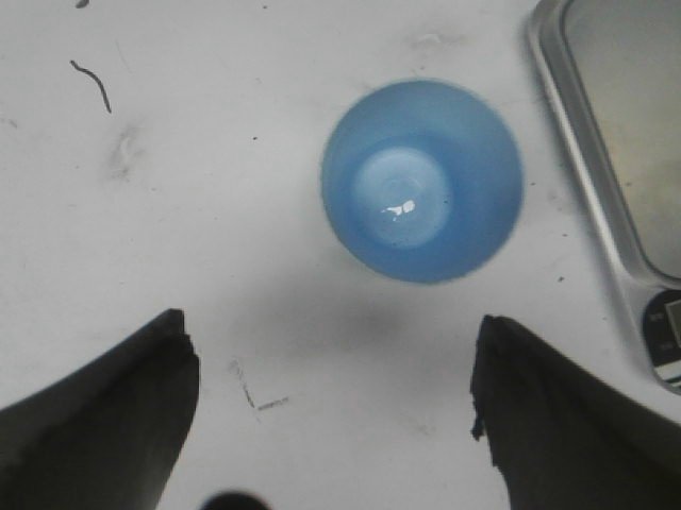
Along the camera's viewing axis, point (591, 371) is 0.263 m out.
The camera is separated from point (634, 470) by 0.065 m.
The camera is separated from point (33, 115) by 0.276 m.
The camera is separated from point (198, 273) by 0.270 m.
